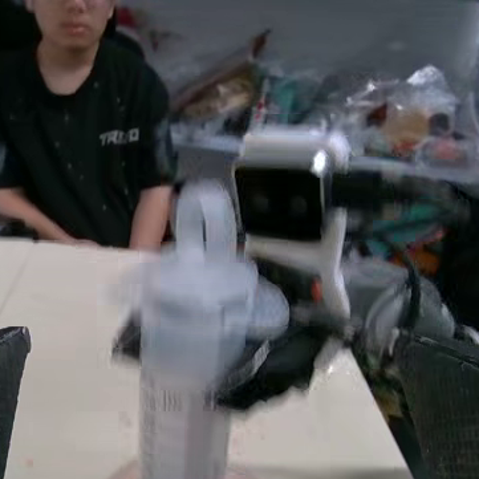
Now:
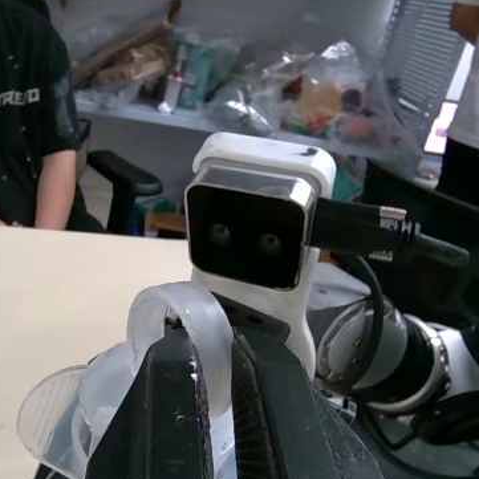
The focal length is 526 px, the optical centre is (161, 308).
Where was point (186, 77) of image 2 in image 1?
[270, 108]
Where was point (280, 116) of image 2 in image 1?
[364, 142]
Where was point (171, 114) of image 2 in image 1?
hidden
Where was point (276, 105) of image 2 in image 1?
[360, 132]
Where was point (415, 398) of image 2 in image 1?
hidden
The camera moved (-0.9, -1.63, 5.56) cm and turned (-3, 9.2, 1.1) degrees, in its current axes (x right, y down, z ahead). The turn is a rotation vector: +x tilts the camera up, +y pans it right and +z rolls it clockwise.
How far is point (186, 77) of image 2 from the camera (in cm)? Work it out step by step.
In image 1: (270, 108)
Lens distortion: small
Without the rotation = (270, 108) rotated by (3, -9.2, -1.1) degrees = (181, 79)
Disparity in x = 181 - 186 = -5 px, too small to triangulate
Depth by eye ≈ 146.2 cm
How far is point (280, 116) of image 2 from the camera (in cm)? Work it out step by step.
In image 1: (364, 142)
Lens distortion: small
Without the rotation = (364, 142) rotated by (3, -9.2, -1.1) degrees = (271, 117)
Disparity in x = 271 - 280 = -9 px, too small to triangulate
Depth by eye ≈ 148.0 cm
